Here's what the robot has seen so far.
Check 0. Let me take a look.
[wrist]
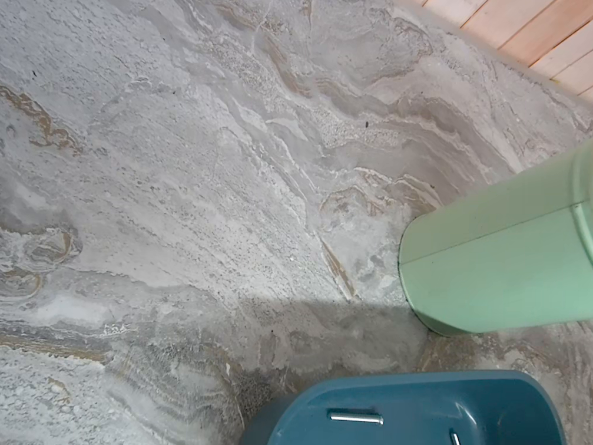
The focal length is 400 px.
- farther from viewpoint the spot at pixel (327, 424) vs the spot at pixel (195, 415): The spot at pixel (327, 424).
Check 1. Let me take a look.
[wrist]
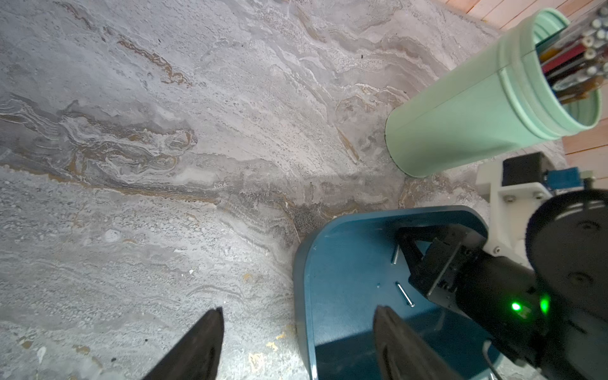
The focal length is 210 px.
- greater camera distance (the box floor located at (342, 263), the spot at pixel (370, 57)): The spot at pixel (370, 57).
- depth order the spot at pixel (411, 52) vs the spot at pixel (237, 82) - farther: The spot at pixel (411, 52).
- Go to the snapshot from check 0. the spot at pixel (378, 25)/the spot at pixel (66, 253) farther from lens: The spot at pixel (378, 25).
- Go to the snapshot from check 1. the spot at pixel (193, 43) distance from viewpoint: 9 inches.
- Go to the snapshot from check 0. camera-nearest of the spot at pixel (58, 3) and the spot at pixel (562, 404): The spot at pixel (58, 3).
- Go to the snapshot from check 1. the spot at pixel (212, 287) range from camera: 8 inches.
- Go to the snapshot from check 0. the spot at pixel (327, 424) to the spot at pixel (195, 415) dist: 4 inches.
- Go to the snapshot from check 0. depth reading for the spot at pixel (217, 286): 10 inches.
